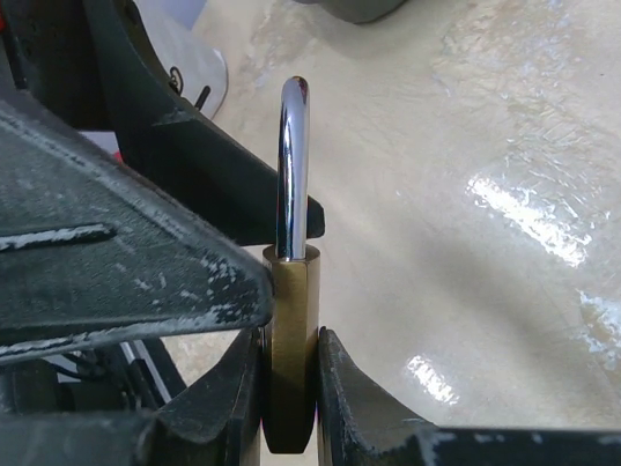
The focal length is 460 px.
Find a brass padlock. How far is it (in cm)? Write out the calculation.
Position in the image: (291, 332)
Endpoints: (290, 452), (293, 78)
Size in the image = √((293 - 290)² + (452 - 78)²) = 374 px
Actual size ≈ 9.8 cm
Distance from the camera = focal length · actual size / size in the image = 460 · 9.8 / 374 = 12.1 cm
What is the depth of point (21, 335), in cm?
9.5
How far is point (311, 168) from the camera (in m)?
0.37
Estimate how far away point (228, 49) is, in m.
0.46
